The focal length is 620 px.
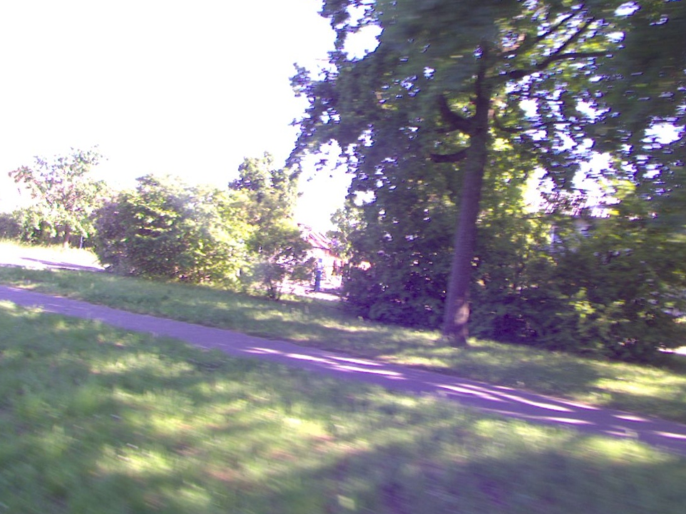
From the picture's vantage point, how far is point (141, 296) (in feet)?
50.8

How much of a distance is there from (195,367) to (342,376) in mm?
1885

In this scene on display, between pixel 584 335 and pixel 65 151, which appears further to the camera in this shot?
pixel 65 151

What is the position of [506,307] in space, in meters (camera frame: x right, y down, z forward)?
(3.86, 1.15, 14.67)

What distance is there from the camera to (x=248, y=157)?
28.8 meters

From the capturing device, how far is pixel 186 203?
2105 cm

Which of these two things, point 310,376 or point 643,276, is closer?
point 310,376

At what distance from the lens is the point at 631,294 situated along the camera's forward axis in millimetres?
14536

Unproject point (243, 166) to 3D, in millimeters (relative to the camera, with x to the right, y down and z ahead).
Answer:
(-4687, -4099, 29009)

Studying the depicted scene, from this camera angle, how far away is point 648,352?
562 inches

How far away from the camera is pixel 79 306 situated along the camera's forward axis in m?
12.7

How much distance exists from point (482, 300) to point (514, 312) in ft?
2.68

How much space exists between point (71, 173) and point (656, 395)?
34396mm

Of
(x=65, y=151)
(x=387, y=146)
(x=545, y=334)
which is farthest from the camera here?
(x=65, y=151)

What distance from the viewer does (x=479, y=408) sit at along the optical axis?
6.98m

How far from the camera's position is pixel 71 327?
9.02 m

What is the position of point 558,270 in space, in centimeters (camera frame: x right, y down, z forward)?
(531, 33, 1544)

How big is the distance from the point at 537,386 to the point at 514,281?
593 cm

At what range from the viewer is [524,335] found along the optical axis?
15393 mm

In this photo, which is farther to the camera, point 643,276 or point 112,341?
point 643,276

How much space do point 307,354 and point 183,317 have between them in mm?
3630

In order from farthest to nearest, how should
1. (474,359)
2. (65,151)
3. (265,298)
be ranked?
(65,151), (265,298), (474,359)

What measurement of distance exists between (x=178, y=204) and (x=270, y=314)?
820cm
